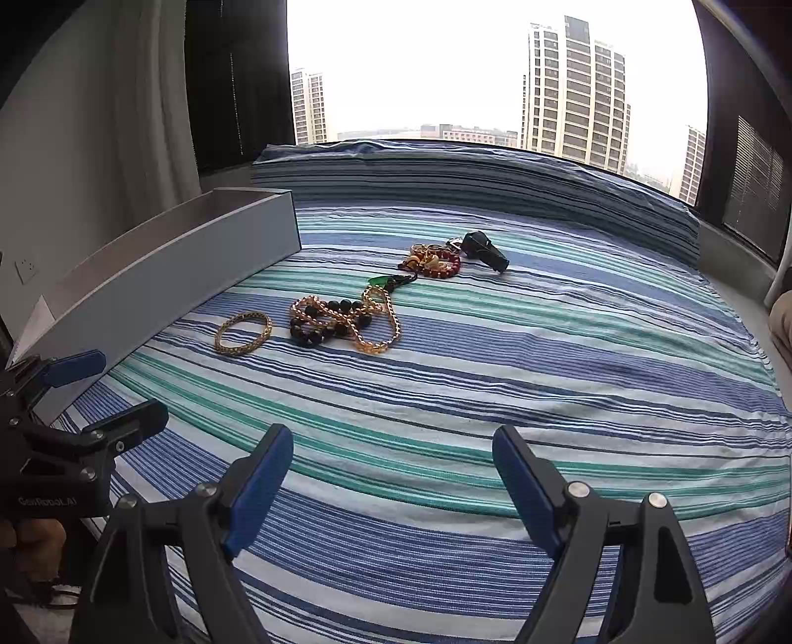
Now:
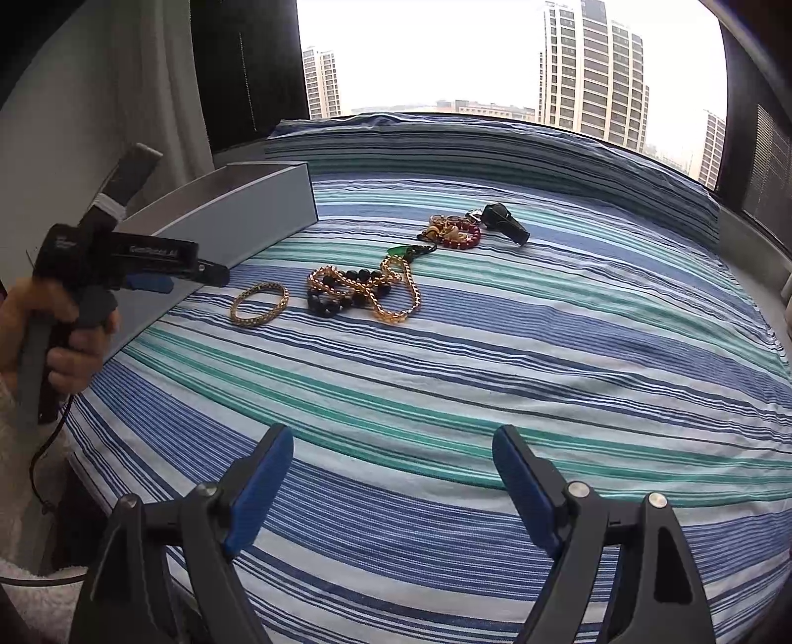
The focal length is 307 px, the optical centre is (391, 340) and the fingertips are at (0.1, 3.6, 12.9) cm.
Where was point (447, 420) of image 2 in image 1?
[427, 448]
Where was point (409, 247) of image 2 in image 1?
[390, 277]
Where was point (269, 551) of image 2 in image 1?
[256, 576]
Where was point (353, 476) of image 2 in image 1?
[336, 503]
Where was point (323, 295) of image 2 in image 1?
[305, 326]
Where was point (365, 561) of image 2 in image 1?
[350, 585]
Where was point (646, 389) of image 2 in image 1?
[626, 409]
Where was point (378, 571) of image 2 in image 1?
[364, 594]
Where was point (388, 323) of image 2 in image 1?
[369, 354]
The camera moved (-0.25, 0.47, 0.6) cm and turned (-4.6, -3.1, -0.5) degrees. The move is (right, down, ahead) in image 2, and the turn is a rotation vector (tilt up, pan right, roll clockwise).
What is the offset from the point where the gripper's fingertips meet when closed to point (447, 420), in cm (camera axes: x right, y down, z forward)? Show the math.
Same point in image 1: (427, 448)
Lens distortion: small
With the camera's turn undone = (427, 448) rotated by (4.6, 3.1, 0.5) degrees = (442, 422)
Shift in x = 442 - 447 = -5 px, too small to triangulate
Depth ≈ 19.6 cm
Right of the camera ≈ 3.7 cm
Down from the camera ≈ 5.3 cm
From the fingertips = (right, down, depth) - fingertips = (3.7, 5.3, 19.6) - (0.1, 3.6, 12.9) = (3.6, 1.7, 6.7) cm
Is that point where the fingertips would close? no
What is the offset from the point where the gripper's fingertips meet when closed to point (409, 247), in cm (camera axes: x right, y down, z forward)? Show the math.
Same point in image 1: (390, 277)
Lens distortion: small
With the camera's turn undone = (390, 277) rotated by (4.6, 3.1, 0.5) degrees = (407, 251)
Shift in y = 251 - 247 = 4 px, too small to triangulate
Depth ≈ 34.3 cm
Right of the camera ≈ 2.0 cm
Down from the camera ≈ -10.7 cm
From the fingertips = (right, down, depth) - fingertips = (2.0, -10.7, 34.3) - (0.1, 3.6, 12.9) = (1.9, -14.3, 21.4) cm
Is that point where the fingertips would close? no
